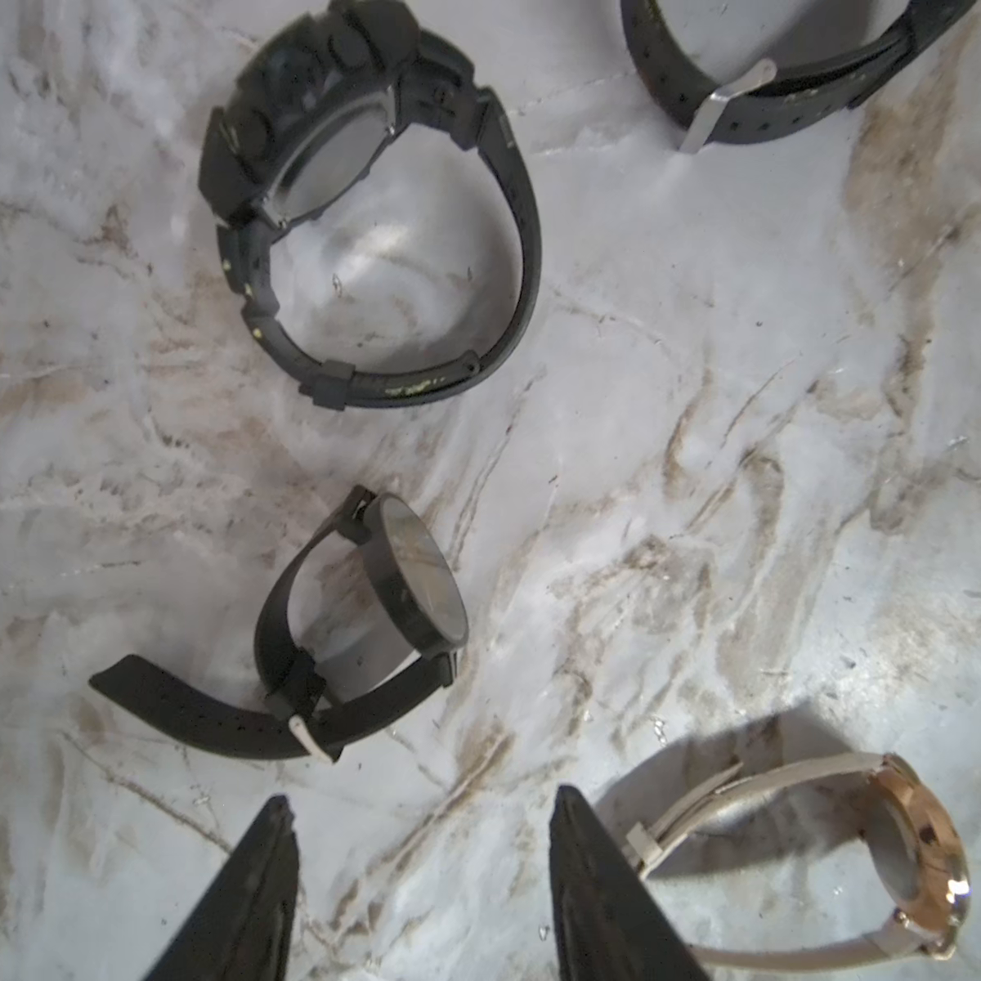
**Question:** If the chunky black watch at x=367, y=222 were nudged slightly to the right from the camera's view, would the chunky black watch at x=367, y=222 and the beige-strapped watch at x=825, y=857 end up further apart or closer together?
**Answer:** Closer together

**Question:** Which way, right or left in the camera view, would the beige-strapped watch at x=825, y=857 need to slide to close the horizontal gap with the chunky black watch at x=367, y=222?
**Answer:** Left

